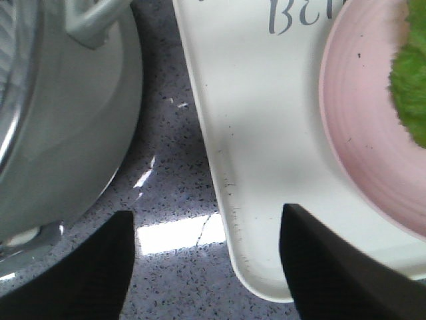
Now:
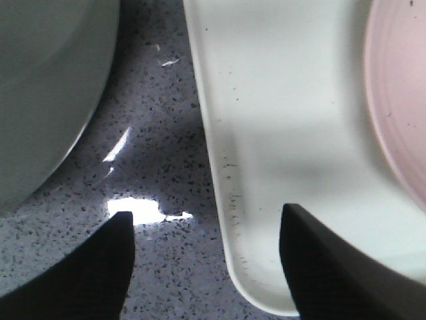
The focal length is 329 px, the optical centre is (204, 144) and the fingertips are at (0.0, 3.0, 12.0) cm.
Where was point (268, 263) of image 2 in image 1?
[266, 261]
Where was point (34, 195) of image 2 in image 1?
[84, 214]
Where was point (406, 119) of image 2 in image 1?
[364, 143]
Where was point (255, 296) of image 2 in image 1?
[257, 288]
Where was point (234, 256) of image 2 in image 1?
[237, 256]
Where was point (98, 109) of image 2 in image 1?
[130, 147]
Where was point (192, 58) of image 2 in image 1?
[196, 105]
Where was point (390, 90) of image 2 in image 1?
[348, 121]
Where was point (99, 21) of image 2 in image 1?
[129, 85]
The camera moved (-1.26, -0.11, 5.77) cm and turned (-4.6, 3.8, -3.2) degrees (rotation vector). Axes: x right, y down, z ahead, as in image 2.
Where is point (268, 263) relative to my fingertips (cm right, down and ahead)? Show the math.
In image 1: (266, 261)
Lens distortion: small
Without the rotation = (266, 261) rotated by (4.6, -3.8, 3.2) degrees = (237, 234)
Parallax in x = 237 - 268 = -31 px
Pixels from centre = 237 - 204 = 33 px
Depth = (focal length * move right - pixels from centre * move ahead) / parallax = (329 * (-1.26) - 33 * 5.77) / (-31) = (-414.54 - 190.41) / (-31) = -604.95 / (-31) = 19.5 cm
Right of the camera = (x - centre x) * depth / focal length = (268 - 204) * 19.5 / 329 = 3.8 cm
Down from the camera = (y - centre y) * depth / focal length = (263 - 144) * 19.5 / 329 = 7.1 cm
Offset = (right, down, depth) - fingertips = (3.8, 7.1, 19.5) - (0.0, 3.0, 12.0) = (3.8, 4.1, 7.5) cm
Between the fingers? no
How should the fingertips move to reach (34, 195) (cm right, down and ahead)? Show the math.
In image 1: (84, 214)
Lens distortion: small
Without the rotation = (84, 214) rotated by (4.6, -3.8, 3.2) degrees = (57, 181)
Parallax in x = 57 - 34 = 23 px
Pixels from centre = 57 - 204 = -147 px
Depth = (focal length * move right - pixels from centre * move ahead) / parallax = (329 * (-1.26) - (-147) * 5.77) / 23 = (-414.54 - (-848.19)) / 23 = 433.65 / 23 = 18.9 cm
Right of the camera: about -9.7 cm
Down from the camera: about 2.8 cm
Offset = (right, down, depth) - fingertips = (-9.7, 2.8, 18.9) - (0.0, 3.0, 12.0) = (-9.7, -0.2, 6.9) cm
Between the fingers? no
